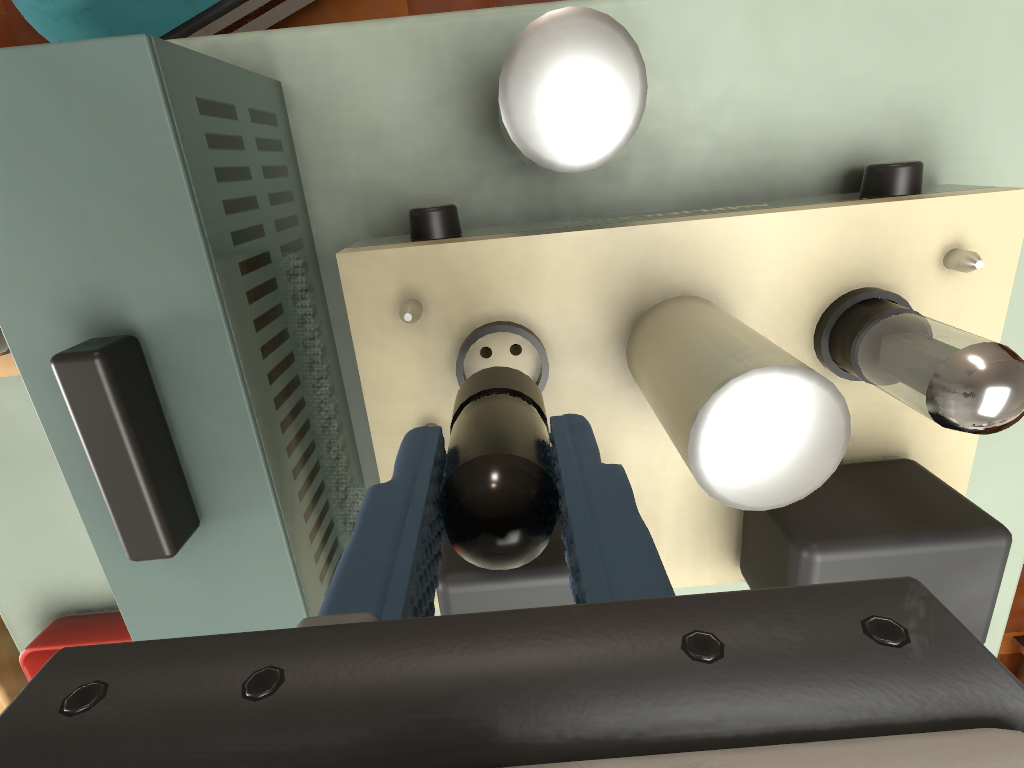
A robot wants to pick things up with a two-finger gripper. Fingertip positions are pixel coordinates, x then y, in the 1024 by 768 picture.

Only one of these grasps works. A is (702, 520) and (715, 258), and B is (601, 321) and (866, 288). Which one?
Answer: A

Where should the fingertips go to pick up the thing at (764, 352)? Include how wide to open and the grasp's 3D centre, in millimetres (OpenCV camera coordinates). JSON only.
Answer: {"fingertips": [[649, 466], [815, 326]], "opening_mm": 66, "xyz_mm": [68, 5, 183]}

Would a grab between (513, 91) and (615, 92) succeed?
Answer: No

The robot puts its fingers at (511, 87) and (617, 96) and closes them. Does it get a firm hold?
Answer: No

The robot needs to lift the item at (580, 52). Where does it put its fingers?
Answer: [[501, 12], [619, 182]]

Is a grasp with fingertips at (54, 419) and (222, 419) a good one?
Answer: Yes

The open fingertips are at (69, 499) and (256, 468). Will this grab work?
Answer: Yes

